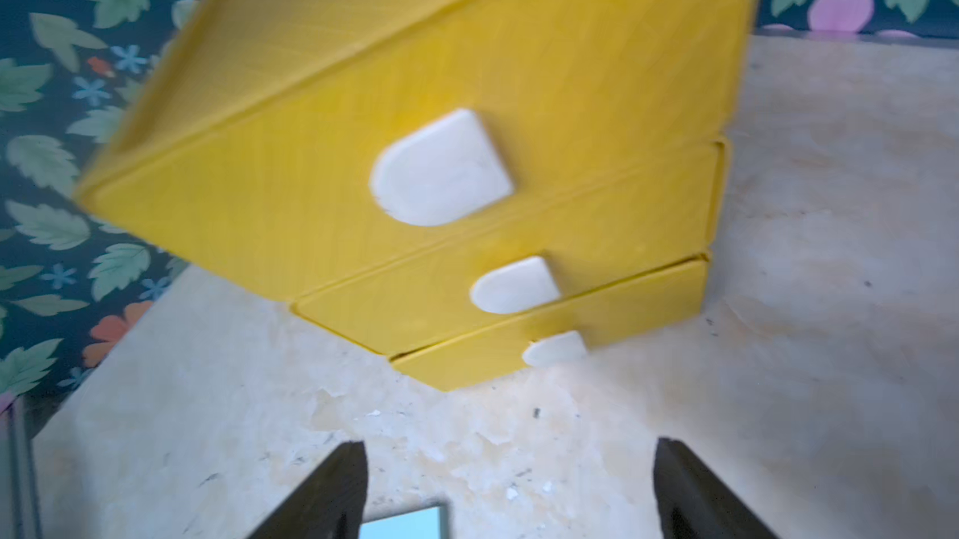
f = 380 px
In this wrist-cam shot, is the drawer at 654,299 right of the fingers? True or false? true
What's the remaining forward stroke to the drawer at 654,299 in centimeters? A rough figure will do. 11 cm
